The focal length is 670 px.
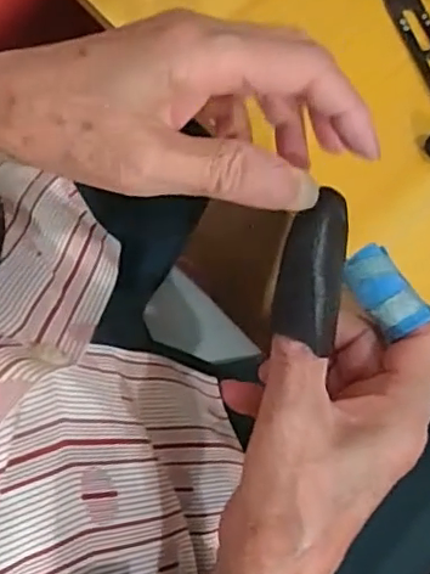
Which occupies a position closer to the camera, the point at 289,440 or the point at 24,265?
the point at 289,440

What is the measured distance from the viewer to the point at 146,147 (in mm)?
217

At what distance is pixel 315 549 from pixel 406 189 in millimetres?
227

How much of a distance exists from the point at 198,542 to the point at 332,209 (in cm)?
17.9

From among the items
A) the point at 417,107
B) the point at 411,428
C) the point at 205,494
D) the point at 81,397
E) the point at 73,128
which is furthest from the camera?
the point at 417,107

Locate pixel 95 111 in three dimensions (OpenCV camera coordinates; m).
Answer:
(-0.039, -0.057, 0.217)

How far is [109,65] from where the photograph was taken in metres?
0.217

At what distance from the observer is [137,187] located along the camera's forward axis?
22.8cm

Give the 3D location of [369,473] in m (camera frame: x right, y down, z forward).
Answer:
(0.055, 0.066, 0.241)

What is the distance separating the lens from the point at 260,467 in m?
0.238

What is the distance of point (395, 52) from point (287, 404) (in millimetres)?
268

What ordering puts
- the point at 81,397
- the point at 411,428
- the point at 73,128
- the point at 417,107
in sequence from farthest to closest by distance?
1. the point at 417,107
2. the point at 81,397
3. the point at 411,428
4. the point at 73,128

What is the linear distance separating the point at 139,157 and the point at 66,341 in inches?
4.24

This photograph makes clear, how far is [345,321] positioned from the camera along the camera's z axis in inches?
11.36

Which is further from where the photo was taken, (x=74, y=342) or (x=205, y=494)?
(x=205, y=494)

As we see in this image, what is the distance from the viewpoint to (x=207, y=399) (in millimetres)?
369

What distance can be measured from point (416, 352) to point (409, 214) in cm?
14.3

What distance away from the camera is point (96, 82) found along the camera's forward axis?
21.7 cm

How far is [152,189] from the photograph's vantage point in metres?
0.229

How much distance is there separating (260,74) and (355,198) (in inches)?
7.04

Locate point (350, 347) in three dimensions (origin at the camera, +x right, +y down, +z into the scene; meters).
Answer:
(0.057, 0.025, 0.286)

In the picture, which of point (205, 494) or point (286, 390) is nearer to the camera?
point (286, 390)

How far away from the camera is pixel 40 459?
25.7 cm
